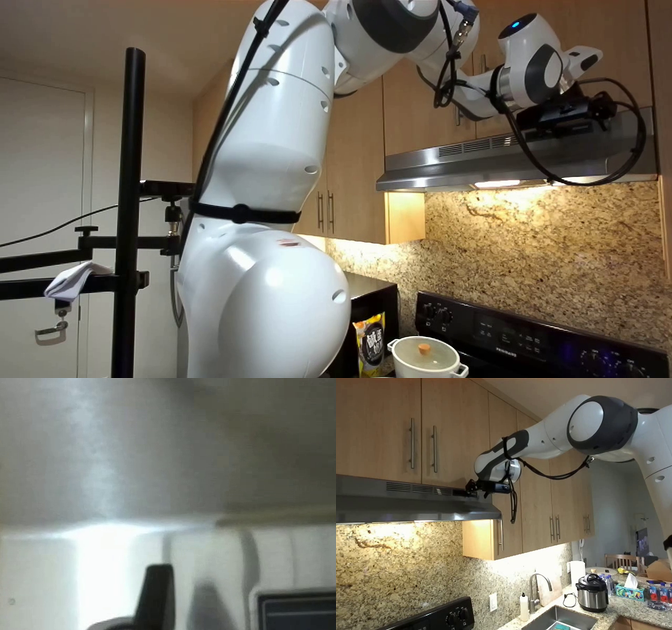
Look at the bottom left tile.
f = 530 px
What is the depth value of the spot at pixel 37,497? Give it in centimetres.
18.6 cm.

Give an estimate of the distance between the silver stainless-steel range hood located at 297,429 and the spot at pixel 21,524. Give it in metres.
0.107 m.

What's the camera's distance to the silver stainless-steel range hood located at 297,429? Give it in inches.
5.9 in.

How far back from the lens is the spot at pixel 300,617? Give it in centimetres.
17.1 cm.

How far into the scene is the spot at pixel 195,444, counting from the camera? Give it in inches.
6.2 in.

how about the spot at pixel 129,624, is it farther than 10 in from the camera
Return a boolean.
False

